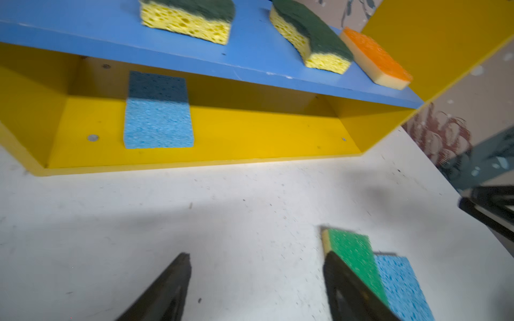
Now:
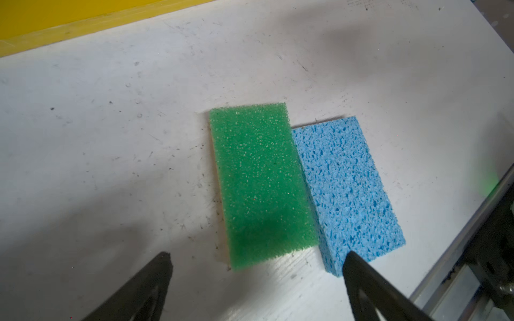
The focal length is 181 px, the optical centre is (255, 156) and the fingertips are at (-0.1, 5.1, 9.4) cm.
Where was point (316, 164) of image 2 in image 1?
[388, 285]
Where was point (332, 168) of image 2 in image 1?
[399, 292]
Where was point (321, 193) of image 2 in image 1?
[395, 310]
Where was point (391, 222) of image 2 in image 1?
out of view
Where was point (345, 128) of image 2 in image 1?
[401, 264]
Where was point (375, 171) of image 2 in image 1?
[426, 304]
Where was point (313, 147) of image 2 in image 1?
[385, 272]
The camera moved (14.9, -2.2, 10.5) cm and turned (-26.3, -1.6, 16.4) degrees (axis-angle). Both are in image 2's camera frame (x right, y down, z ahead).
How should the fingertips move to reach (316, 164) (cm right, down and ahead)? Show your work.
In image 1: (388, 285)
Lens distortion: small
Corrected for the turn = (388, 285) rotated by (26.3, 1.6, -16.4) degrees = (393, 152)
Shift in x = 393 − 316 = 77 px
Pixels from centre = 393 − 255 = 138 px
Depth = (focal length × move right − pixels from centre × move ahead) ÷ shift = (181 × 14.9 − 138 × 10.5) ÷ 77 = (2696.9 − 1449) ÷ 77 = 1247.9 ÷ 77 = 16.2 cm
Right of the camera = (x − centre x) × depth ÷ focal length = (316 − 255) × 16.2 ÷ 181 = 5.5 cm
Down from the camera = (y − centre y) × depth ÷ focal length = (164 − 156) × 16.2 ÷ 181 = 0.7 cm
From the fingertips = (right, down, depth) − fingertips = (5.5, 0.7, 16.2) − (-0.1, 5.1, 9.4) = (5.6, -4.4, 6.8) cm
Between the fingers? no
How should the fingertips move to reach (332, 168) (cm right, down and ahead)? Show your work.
In image 1: (399, 292)
Lens distortion: small
Corrected for the turn = (399, 292) rotated by (26.3, 1.6, -16.4) degrees = (402, 155)
Shift in x = 402 − 332 = 70 px
Pixels from centre = 402 − 255 = 147 px
Depth = (focal length × move right − pixels from centre × move ahead) ÷ shift = (181 × 14.9 − 147 × 10.5) ÷ 70 = (2696.9 − 1543.5) ÷ 70 = 1153.4 ÷ 70 = 16.5 cm
Right of the camera = (x − centre x) × depth ÷ focal length = (332 − 255) × 16.5 ÷ 181 = 7.0 cm
Down from the camera = (y − centre y) × depth ÷ focal length = (168 − 156) × 16.5 ÷ 181 = 1.1 cm
From the fingertips = (right, down, depth) − fingertips = (7.0, 1.1, 16.5) − (-0.1, 5.1, 9.4) = (7.1, -4.0, 7.1) cm
Between the fingers? no
